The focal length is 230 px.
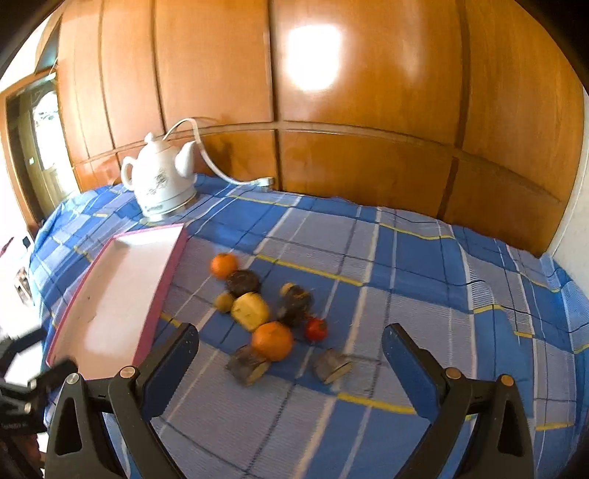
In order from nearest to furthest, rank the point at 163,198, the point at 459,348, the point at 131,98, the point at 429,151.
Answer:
the point at 459,348 → the point at 429,151 → the point at 163,198 → the point at 131,98

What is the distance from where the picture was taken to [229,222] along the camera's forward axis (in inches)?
16.73

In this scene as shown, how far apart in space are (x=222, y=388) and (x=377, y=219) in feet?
1.266

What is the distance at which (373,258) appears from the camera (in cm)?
34.1

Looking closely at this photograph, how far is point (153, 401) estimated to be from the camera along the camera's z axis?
56 mm

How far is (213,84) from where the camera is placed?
16.15 inches

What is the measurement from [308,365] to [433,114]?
1.542 feet

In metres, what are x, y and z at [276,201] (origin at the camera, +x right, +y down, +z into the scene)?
(-0.029, -0.121, 0.481)

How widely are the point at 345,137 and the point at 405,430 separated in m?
0.491

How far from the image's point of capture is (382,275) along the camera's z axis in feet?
1.027

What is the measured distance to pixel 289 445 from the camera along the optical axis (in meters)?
0.154

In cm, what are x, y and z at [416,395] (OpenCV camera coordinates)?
(4.9, 5.3, 6.5)

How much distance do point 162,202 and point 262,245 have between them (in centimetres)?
27.0

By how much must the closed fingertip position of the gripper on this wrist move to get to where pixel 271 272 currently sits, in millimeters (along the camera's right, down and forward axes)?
(-28, -15, 199)

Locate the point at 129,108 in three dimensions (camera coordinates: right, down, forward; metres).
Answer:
(-0.566, -0.525, 0.516)

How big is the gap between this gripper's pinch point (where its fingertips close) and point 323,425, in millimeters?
132

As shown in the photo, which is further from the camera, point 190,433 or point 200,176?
point 200,176

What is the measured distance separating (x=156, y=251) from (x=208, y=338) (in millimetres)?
218

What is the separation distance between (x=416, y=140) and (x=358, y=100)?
0.455 feet

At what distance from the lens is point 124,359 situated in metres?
0.207

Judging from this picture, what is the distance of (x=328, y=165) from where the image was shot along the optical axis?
466 millimetres

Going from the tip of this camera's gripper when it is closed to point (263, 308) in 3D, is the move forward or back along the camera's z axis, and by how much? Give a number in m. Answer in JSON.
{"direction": "forward", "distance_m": 0.123}

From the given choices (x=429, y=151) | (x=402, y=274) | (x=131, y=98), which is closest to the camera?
(x=402, y=274)

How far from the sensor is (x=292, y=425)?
0.171 metres

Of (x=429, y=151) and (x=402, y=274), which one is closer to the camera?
(x=402, y=274)

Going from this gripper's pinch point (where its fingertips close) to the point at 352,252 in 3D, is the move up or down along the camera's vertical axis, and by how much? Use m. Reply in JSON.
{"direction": "up", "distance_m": 0.045}

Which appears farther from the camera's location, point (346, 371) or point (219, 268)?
point (219, 268)
